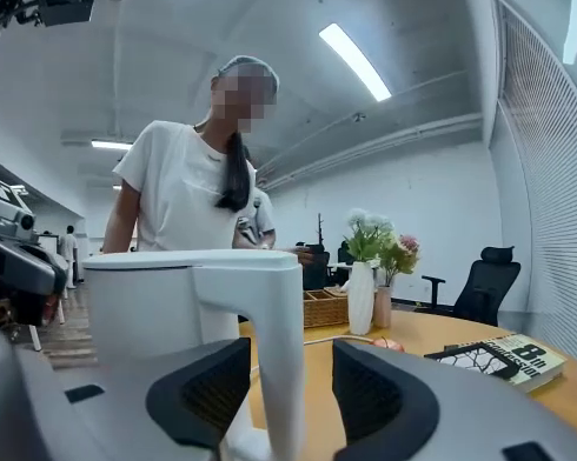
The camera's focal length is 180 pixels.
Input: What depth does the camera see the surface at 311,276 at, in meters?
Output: The surface at 311,276 is at a depth of 2.86 meters.
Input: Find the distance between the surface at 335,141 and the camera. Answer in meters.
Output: As far as I can tell, the surface at 335,141 is 3.91 meters from the camera.
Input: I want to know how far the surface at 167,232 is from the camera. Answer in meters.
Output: The surface at 167,232 lies at roughly 0.38 meters from the camera.
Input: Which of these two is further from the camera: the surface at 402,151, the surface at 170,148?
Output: Between the surface at 402,151 and the surface at 170,148, the one lying at greater depth is the surface at 402,151.
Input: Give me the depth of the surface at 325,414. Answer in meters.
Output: The range from the camera to the surface at 325,414 is 0.19 meters.
